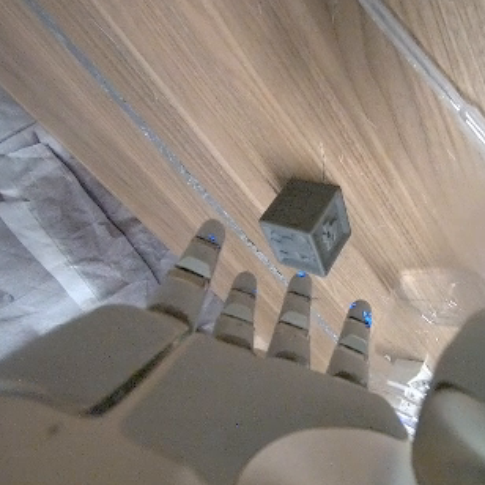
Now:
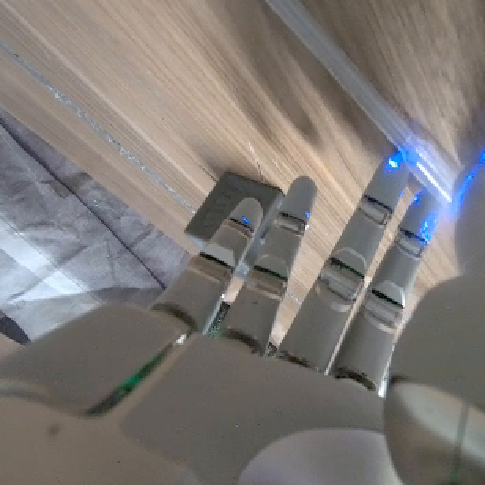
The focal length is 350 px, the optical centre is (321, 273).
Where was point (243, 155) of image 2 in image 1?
[312, 158]
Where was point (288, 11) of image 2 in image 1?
[382, 21]
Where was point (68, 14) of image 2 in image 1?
[194, 56]
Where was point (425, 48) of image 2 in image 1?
[475, 34]
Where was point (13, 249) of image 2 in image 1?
[66, 280]
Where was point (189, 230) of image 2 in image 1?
[264, 218]
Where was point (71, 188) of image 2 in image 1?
[123, 230]
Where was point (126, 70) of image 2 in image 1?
[228, 95]
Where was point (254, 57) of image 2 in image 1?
[345, 63]
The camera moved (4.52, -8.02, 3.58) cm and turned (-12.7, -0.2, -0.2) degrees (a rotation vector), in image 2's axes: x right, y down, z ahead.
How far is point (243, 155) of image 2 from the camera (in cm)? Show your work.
Match in image 1: (312, 158)
Lens distortion: small, but non-square pixels can throw off triangulation
Depth by eye ~ 22.9 cm
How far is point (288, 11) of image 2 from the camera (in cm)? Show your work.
Match in image 1: (382, 21)
Lens distortion: small, but non-square pixels can throw off triangulation
Depth by eye ~ 11.9 cm
